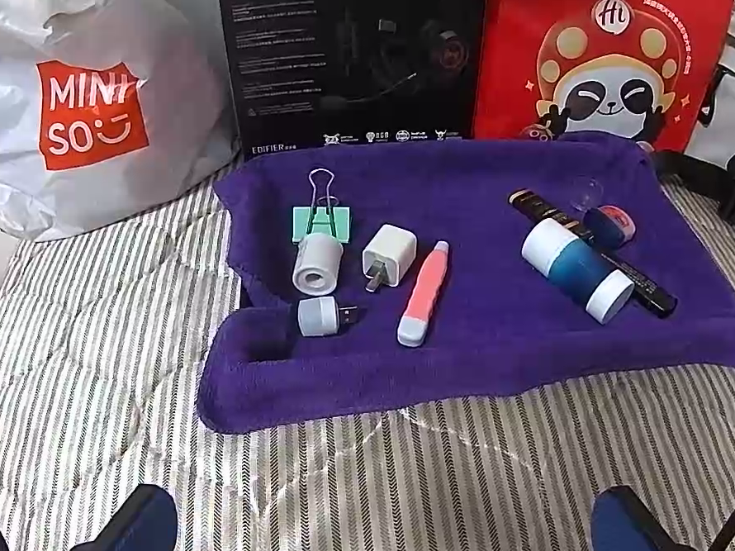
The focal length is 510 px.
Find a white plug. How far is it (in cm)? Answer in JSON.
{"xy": [388, 254], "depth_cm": 31.7}
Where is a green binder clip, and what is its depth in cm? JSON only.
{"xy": [319, 219], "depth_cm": 35.3}
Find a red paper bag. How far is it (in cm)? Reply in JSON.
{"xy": [607, 21], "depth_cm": 32.6}
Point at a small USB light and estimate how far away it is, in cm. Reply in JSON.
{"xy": [323, 316], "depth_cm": 29.7}
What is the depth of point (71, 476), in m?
0.258
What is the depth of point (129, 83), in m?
0.275
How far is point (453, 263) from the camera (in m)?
0.350
